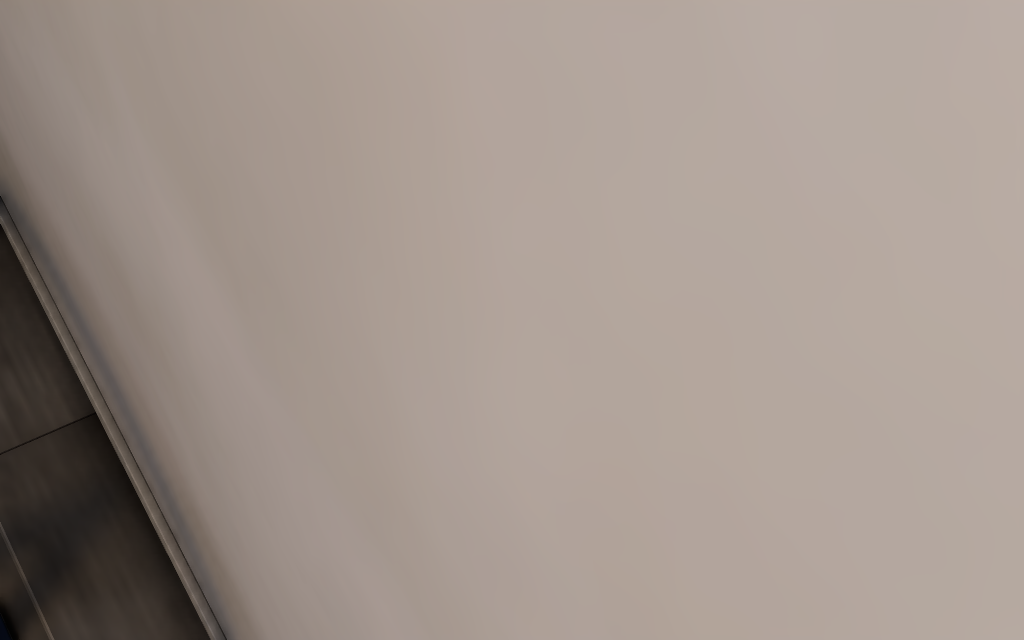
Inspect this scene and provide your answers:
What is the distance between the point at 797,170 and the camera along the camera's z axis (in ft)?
0.389

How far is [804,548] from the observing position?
0.483 ft

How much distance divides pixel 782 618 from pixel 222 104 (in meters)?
0.224

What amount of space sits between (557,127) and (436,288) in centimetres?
7.3

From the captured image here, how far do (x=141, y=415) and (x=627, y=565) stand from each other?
2.418 feet

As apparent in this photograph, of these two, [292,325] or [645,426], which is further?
[292,325]

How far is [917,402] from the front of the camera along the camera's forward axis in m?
0.117

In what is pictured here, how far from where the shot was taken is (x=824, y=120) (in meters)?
0.112

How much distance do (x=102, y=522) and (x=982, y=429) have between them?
1125 mm

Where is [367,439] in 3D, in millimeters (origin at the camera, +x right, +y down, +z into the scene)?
(-46, 38, 314)

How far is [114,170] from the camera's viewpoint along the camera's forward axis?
49.4 centimetres

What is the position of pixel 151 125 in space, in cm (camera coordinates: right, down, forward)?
(-14.3, -7.7, 38.8)

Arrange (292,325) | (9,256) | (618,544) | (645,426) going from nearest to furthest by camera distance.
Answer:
1. (645,426)
2. (618,544)
3. (292,325)
4. (9,256)

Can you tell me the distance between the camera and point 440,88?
0.183 meters

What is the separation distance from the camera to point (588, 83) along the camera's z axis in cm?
14.6

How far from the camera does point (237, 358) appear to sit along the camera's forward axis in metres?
0.428

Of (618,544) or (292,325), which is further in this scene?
(292,325)

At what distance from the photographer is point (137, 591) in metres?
1.070

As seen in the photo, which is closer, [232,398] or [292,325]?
[292,325]

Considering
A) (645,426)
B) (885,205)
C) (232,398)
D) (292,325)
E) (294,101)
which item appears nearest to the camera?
(885,205)

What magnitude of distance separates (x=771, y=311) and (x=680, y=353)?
0.94 inches

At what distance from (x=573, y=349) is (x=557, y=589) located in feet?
0.256

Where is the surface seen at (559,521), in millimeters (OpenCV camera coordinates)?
(10, 44, 216)
